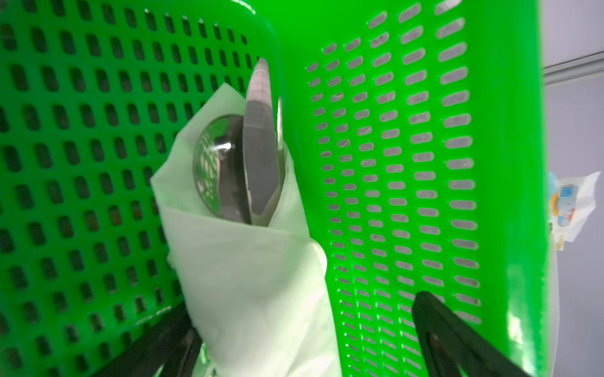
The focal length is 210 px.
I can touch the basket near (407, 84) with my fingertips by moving forty-two millimetres right, eighty-three millimetres up and thirty-one millimetres forward.
